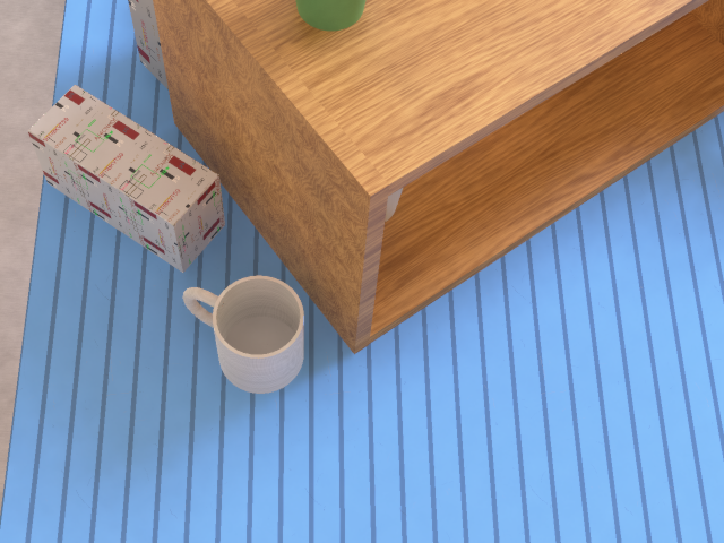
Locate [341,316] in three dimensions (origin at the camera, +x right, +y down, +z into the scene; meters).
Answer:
(-0.018, 0.038, 0.957)

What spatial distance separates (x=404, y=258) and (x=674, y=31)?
386 millimetres

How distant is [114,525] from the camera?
90.8 centimetres

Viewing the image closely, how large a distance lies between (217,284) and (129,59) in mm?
266

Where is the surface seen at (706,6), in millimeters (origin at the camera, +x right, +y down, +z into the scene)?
(344, -265, 1132)

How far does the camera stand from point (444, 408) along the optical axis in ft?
3.17

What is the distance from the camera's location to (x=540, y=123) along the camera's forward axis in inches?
42.80

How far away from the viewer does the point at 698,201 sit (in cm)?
107.3

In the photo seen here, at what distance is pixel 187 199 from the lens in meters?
0.95

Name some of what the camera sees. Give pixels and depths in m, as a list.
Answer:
- mug [256, 330]: 0.987 m
- box [129, 177]: 0.956 m

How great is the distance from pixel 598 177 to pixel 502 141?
3.77 inches

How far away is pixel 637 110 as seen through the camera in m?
1.10

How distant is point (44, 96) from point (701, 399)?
58.26 inches

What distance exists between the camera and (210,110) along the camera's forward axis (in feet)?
3.14

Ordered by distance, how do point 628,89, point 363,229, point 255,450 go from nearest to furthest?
point 363,229, point 255,450, point 628,89

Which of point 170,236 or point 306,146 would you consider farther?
point 170,236

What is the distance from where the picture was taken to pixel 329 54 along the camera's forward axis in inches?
31.56

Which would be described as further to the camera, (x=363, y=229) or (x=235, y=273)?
(x=235, y=273)
